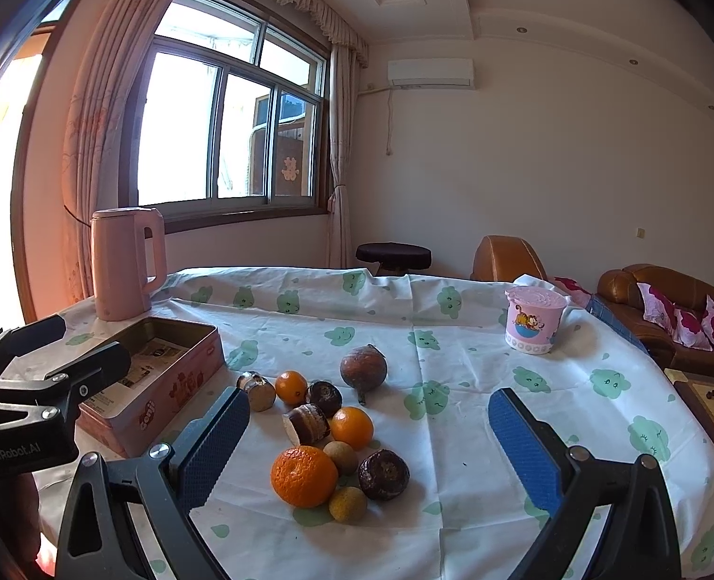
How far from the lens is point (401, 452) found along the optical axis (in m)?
0.214

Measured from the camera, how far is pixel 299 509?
0.512 feet

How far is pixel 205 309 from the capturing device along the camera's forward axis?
19.07 inches

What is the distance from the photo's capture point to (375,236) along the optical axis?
2.685 m

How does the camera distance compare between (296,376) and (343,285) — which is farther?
(343,285)

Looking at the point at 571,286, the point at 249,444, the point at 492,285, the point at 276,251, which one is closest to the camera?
the point at 249,444

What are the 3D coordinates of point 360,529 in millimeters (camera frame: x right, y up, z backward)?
(1, -156, -142)

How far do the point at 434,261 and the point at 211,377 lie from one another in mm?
2416

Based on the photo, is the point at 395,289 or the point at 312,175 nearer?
the point at 395,289

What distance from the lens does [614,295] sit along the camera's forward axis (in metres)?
1.582

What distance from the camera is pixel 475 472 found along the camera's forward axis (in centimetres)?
18.6

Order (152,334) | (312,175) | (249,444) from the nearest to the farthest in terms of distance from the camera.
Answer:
(249,444)
(152,334)
(312,175)

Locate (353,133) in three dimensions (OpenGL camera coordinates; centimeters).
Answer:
(-4.1, 152.7, -252.6)

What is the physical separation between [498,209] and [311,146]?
1680mm

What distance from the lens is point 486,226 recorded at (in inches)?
89.65

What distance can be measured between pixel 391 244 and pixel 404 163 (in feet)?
2.521

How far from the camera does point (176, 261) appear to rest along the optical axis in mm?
1250

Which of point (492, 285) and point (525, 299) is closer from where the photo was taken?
point (525, 299)

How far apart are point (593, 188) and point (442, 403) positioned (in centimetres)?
264.5

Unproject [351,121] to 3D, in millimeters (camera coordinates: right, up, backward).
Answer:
(-61, 1529, -2307)

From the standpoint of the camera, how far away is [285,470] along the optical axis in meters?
0.159

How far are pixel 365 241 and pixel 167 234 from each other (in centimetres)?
185.4

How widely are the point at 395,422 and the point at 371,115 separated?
2820mm
